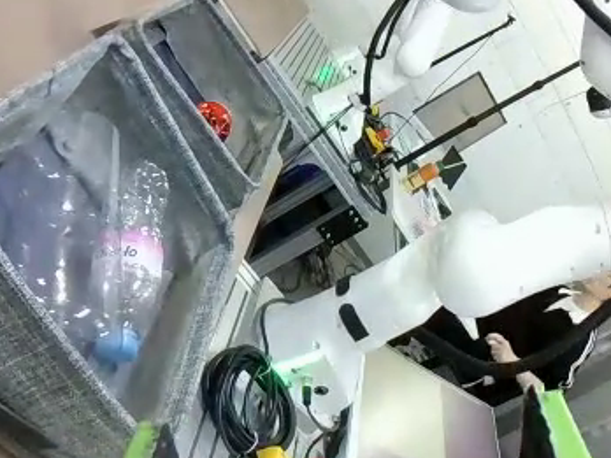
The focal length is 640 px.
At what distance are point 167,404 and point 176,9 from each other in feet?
1.748

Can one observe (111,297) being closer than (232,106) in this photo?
Yes

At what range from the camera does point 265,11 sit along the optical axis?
2.154 metres

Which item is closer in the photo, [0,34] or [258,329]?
[0,34]

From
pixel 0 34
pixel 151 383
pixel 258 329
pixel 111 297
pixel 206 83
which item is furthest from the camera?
pixel 258 329

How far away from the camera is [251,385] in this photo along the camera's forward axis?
85.5 centimetres

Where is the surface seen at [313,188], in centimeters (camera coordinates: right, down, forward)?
(2.9, -15.1, 236.6)

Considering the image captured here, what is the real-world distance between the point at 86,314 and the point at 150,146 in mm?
170

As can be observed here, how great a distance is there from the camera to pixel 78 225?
51.1cm

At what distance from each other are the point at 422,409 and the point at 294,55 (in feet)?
4.654

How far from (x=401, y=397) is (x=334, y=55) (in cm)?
190.9

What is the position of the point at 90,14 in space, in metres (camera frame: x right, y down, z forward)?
(-0.256, -0.256, 0.701)

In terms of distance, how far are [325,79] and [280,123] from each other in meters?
1.552

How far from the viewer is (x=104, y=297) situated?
18.76 inches

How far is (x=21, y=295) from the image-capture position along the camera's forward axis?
287mm

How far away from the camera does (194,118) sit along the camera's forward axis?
0.626 meters

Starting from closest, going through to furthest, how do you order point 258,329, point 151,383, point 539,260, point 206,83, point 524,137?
1. point 151,383
2. point 539,260
3. point 206,83
4. point 258,329
5. point 524,137

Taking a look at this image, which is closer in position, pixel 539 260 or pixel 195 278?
pixel 195 278

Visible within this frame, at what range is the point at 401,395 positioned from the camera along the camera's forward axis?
1147mm

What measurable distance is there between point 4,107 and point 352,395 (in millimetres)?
776

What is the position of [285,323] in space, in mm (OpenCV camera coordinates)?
(-31, 143, 951)

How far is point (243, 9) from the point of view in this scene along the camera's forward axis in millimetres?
1931

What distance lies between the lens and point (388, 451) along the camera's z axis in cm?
99.8
